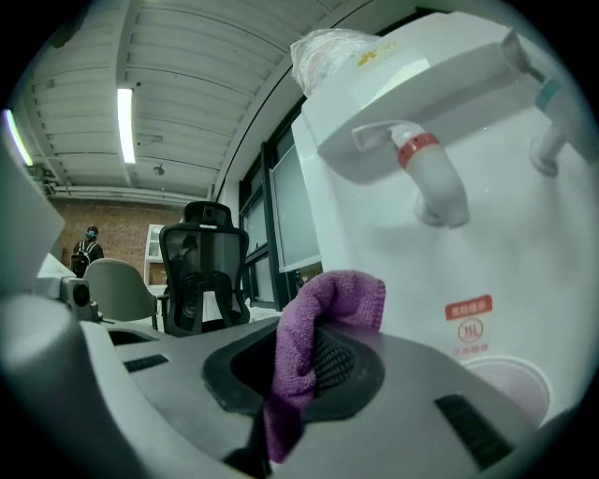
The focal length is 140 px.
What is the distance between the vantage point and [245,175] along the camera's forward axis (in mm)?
2287

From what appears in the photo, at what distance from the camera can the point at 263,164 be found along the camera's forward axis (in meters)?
1.605

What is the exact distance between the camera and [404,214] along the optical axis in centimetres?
9.3

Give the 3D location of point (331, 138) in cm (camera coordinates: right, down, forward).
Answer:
(2.9, -9.6, 10.9)

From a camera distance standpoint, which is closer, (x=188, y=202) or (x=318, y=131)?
(x=318, y=131)

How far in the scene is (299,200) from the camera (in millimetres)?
1186

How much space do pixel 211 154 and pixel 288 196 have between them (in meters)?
1.848

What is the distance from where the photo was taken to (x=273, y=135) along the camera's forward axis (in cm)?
165.0

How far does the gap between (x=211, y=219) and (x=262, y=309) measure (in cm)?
114.2

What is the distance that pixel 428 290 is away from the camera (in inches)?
3.04

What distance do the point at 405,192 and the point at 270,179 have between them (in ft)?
5.582

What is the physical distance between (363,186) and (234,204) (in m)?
2.451

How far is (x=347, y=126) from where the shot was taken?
9.7cm

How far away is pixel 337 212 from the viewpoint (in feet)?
0.357

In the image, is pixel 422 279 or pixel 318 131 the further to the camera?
pixel 318 131

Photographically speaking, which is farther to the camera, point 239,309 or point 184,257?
point 239,309

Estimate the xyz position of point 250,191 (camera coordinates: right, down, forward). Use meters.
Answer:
(-0.877, -0.947, 2.340)

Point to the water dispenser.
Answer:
(524, 214)

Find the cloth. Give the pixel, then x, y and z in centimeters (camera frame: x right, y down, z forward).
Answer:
(295, 344), at (-0.3, 5.6, 7.0)
